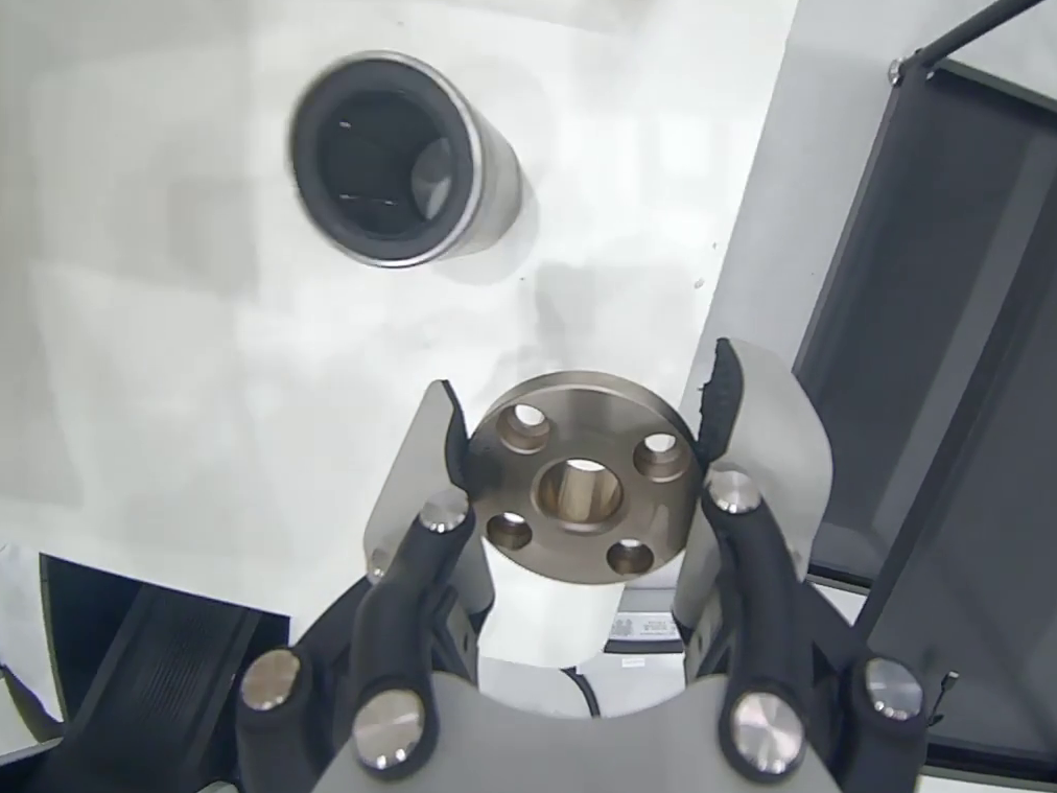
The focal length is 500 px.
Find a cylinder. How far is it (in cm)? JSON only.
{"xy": [380, 136], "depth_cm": 14.4}
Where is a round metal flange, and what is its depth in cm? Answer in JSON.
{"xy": [543, 476], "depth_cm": 11.2}
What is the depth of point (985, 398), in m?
0.41
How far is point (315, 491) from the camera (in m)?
0.23
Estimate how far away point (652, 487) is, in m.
0.11
